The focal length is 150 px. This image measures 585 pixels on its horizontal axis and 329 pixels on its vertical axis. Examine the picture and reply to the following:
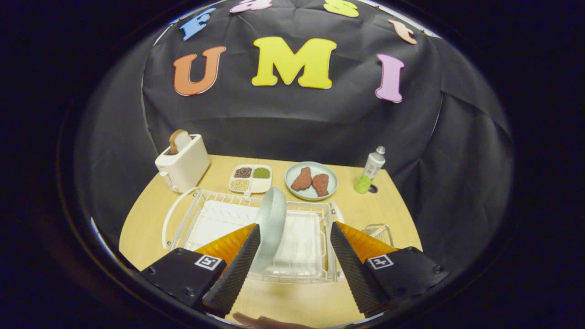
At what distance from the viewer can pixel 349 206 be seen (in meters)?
0.46

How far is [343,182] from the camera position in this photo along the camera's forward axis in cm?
56.6

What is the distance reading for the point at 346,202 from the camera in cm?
47.5

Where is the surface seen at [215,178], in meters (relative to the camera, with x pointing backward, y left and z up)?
(-0.521, 0.320, -0.044)

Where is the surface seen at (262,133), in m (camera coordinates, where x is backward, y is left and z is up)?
(-0.663, 0.160, 0.192)

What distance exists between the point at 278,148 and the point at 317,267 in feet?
1.98

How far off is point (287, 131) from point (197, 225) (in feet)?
1.88

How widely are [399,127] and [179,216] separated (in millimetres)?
1079

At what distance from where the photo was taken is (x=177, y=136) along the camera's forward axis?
14.93 inches

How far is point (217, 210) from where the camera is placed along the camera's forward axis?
1.255ft

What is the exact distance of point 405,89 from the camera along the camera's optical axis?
48.1cm

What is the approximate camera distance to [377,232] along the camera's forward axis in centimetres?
30.6

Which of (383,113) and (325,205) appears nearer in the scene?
(325,205)

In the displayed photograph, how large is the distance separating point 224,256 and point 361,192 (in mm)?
527

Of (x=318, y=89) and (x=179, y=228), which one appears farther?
(x=318, y=89)

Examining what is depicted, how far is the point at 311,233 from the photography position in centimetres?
36.0

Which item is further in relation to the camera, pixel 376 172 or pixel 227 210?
pixel 376 172

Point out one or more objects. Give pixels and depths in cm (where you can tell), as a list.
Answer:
- small wire basket (380, 233)
- tube (371, 170): 45.2 cm
- wooden table (146, 228)
- white wire dish rack (192, 215)
- pale grey-green plate (271, 224)
- white toaster (183, 162): 37.6 cm
